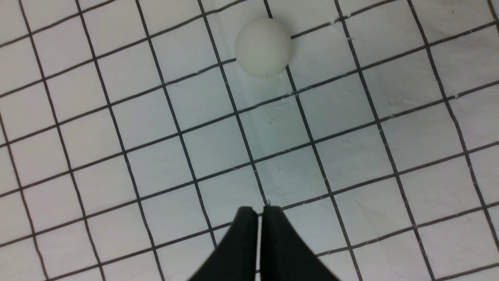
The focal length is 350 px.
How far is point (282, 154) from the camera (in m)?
0.261
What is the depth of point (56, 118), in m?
0.287
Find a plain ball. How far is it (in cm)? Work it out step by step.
Position in the image: (264, 46)
Endpoints: (263, 17), (263, 77)
Size in pixels = 77 - 17 = 60 px
Physical size: about 4.1 cm
Depth = focal length * physical size / size in pixels = 350 * 4.1 / 60 = 23.9 cm
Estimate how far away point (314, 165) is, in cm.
25.8
